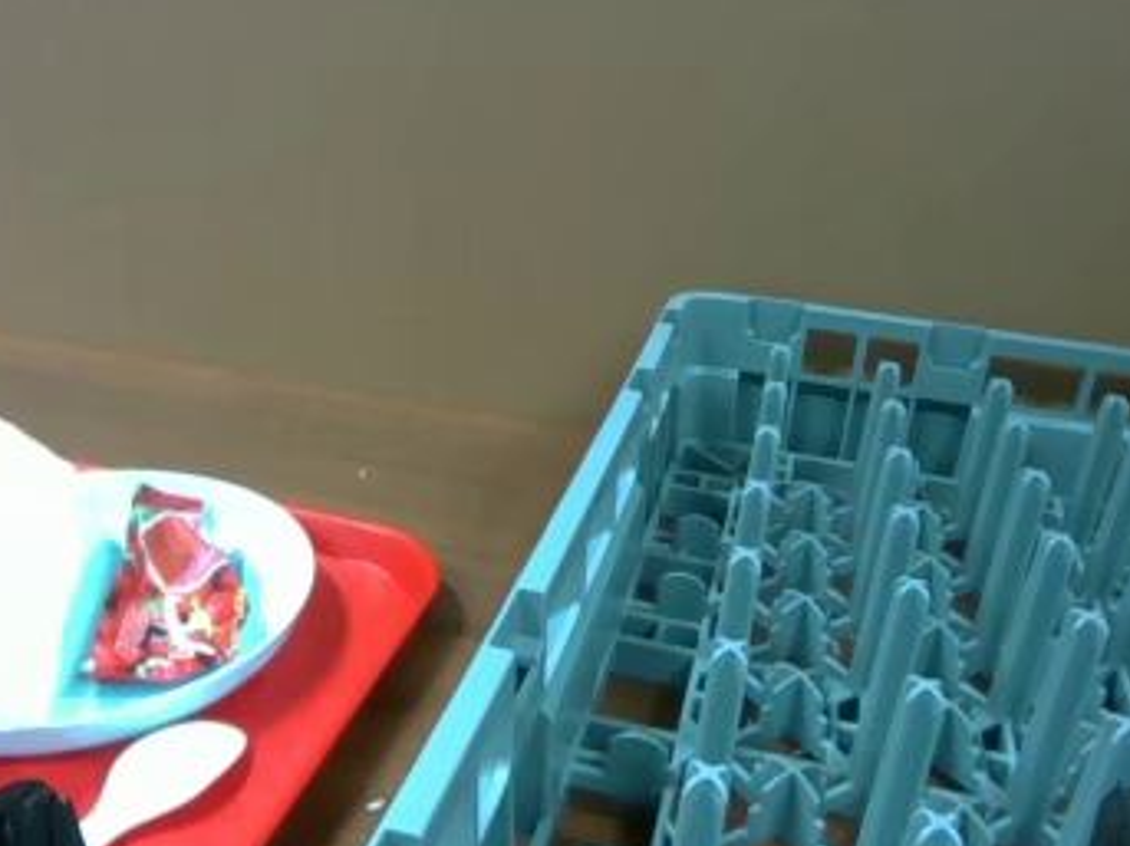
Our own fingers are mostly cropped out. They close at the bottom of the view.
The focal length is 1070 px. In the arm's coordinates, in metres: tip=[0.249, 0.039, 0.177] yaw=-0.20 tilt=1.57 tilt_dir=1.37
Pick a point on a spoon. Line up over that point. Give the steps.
Spoon: at (163, 785)
Going straight down, the gripper lands: below the picture
Offset right in the picture ≈ -0.122 m
Offset up in the picture ≈ 0.196 m
Picture right, in the arm's axes = (cos(yaw), sin(yaw)) = (cos(-0.20), sin(-0.20)) = (0.980, -0.199)
Picture up, in the arm's axes = (-sin(yaw), cos(yaw)) = (0.199, 0.980)
Move = offset right * picture right + offset up * picture up = -0.122 * (0.980, -0.199) + 0.196 * (0.199, 0.980) = (-0.081, 0.216) m
Target = tip + move = (0.249, 0.039) + (-0.081, 0.216) = (0.168, 0.255) m
Distance to move = sqrt((-0.081)^2 + 0.216^2) = 0.231 m
Lined up before the move (within 0.02 m)? 0.231 >= 0.02, so no
